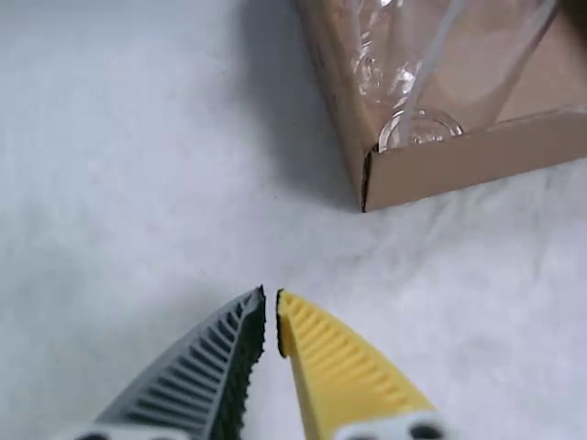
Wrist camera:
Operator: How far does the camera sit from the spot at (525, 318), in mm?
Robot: 154 millimetres
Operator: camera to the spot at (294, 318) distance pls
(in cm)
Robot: 12 centimetres
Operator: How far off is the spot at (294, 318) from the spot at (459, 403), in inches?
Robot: 3 inches
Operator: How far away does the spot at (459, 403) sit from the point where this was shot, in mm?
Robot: 147 millimetres
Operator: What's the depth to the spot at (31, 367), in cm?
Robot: 17 centimetres
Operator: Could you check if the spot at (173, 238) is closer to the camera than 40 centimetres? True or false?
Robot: true
